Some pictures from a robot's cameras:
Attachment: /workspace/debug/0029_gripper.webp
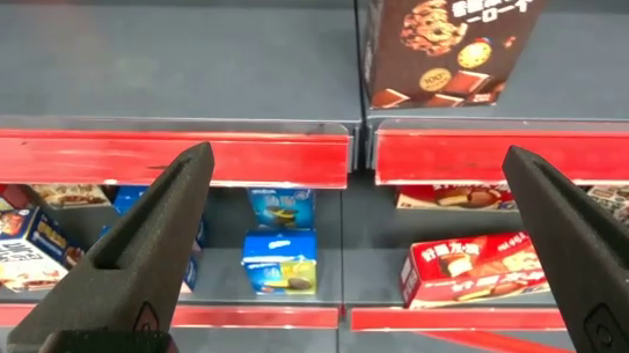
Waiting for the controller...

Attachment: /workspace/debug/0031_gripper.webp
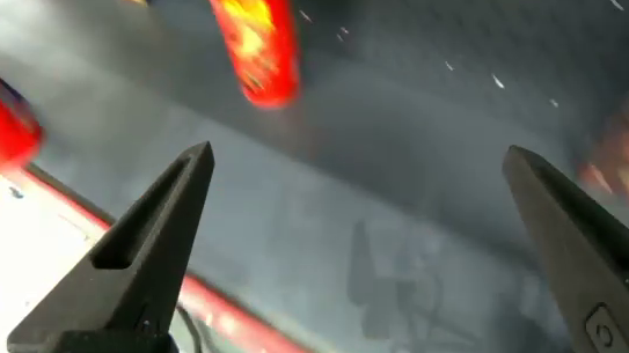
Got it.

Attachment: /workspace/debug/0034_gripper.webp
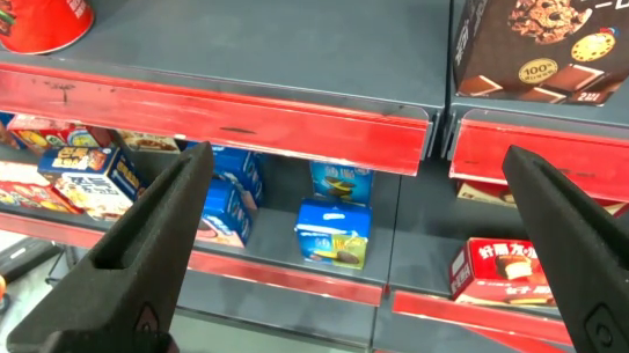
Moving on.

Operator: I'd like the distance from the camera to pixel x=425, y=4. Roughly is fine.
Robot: 30 centimetres
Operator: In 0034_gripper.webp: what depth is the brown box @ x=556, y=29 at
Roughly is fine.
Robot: 18 centimetres
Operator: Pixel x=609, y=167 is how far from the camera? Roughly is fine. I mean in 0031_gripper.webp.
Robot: 35 centimetres
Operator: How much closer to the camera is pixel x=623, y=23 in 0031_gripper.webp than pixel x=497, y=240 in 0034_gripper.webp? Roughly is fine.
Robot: 20 centimetres
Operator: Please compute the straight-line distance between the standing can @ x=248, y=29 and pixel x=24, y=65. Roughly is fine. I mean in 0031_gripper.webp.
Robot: 35 centimetres
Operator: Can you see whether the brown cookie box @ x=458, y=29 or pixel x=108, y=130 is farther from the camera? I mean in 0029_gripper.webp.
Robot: pixel x=108, y=130
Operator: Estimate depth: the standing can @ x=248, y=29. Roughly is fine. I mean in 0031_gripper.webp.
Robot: 35 centimetres
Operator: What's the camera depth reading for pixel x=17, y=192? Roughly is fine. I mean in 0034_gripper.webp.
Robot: 68 centimetres
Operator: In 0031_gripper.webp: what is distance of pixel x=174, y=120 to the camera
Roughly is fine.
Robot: 44 centimetres
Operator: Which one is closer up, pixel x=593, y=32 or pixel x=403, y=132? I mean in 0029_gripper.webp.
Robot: pixel x=403, y=132
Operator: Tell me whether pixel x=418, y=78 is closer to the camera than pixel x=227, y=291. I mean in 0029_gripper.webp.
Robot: yes
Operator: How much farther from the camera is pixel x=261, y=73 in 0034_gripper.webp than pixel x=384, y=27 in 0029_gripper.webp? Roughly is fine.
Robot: 6 centimetres
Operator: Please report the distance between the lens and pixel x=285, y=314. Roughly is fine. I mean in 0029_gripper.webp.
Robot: 59 centimetres
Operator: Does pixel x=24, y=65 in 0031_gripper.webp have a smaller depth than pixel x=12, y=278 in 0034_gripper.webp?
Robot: yes
